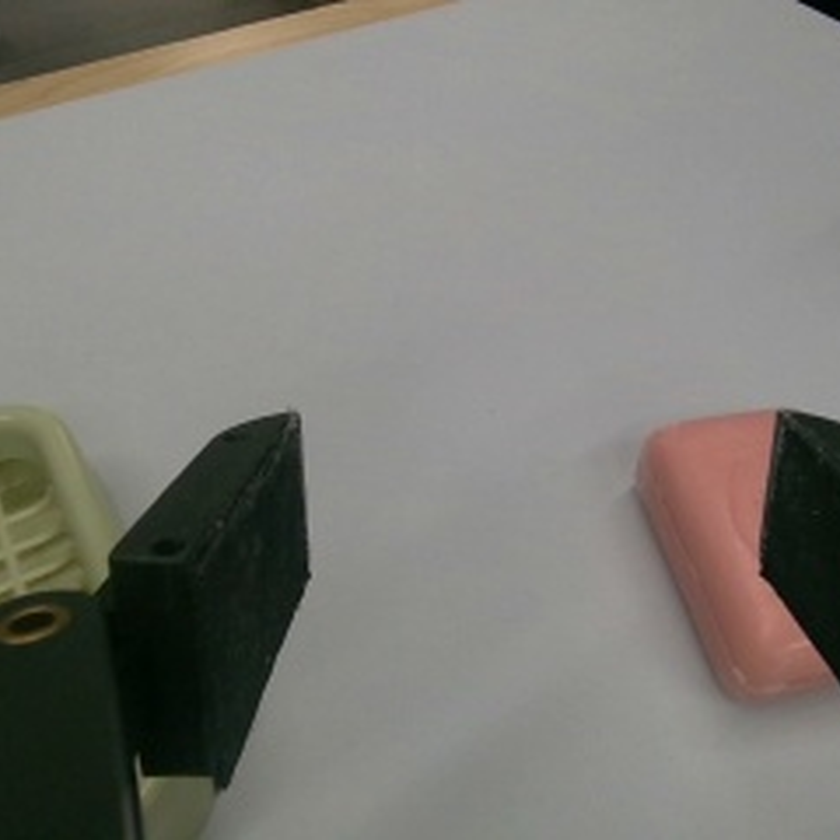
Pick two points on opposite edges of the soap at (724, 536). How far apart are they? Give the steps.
True span: about 7.7 cm
Opposite edges: (699, 421), (761, 701)
Apparent span = sqrt((761 - 699)^2 + (701 - 421)^2) = 287 px
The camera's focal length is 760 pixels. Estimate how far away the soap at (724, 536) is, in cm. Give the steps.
Distance = focal length * true span / apparent span = 760 * 7.7 / 287 = 20.4 cm
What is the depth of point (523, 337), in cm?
27.8
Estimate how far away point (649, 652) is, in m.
0.21
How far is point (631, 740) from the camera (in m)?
0.19
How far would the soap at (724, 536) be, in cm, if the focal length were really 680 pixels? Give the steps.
Distance = focal length * true span / apparent span = 680 * 7.7 / 287 = 18.2 cm
